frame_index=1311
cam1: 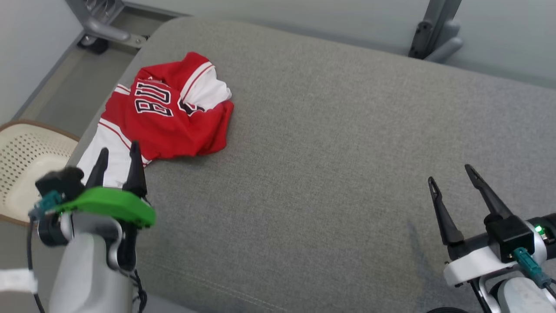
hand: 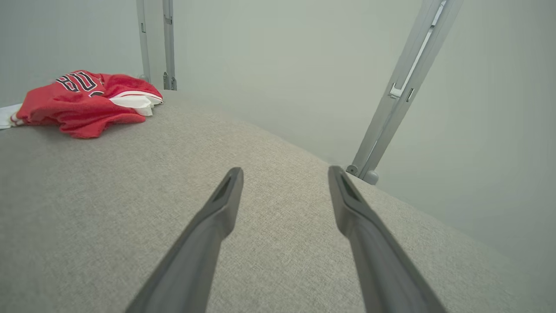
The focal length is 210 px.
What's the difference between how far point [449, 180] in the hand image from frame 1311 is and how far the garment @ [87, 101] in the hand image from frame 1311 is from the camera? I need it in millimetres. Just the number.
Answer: 174
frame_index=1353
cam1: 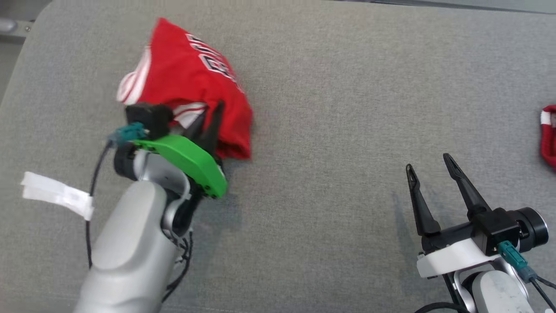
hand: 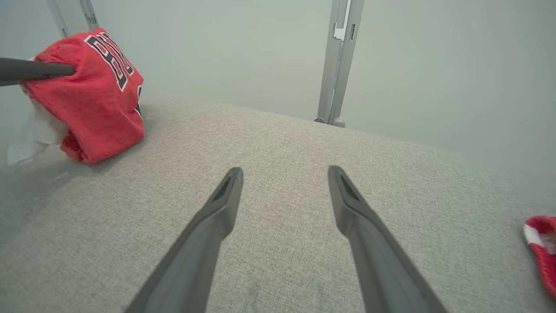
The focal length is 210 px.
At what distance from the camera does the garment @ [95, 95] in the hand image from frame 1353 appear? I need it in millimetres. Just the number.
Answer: 219
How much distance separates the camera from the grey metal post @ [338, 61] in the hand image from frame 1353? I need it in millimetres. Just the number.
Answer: 523
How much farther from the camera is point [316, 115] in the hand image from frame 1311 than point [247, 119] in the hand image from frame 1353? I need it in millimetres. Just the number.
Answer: 253
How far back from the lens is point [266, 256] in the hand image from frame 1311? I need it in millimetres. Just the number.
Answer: 207
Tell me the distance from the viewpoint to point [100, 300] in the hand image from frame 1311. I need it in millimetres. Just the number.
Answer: 155
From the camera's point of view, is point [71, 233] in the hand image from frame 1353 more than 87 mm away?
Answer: Yes
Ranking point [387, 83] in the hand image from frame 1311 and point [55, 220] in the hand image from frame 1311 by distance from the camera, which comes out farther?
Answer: point [387, 83] in the hand image from frame 1311
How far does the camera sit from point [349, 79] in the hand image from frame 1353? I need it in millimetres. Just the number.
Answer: 537
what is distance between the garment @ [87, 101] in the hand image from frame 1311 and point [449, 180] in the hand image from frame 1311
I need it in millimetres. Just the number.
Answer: 735
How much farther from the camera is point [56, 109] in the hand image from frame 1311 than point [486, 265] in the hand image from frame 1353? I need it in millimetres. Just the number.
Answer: 128
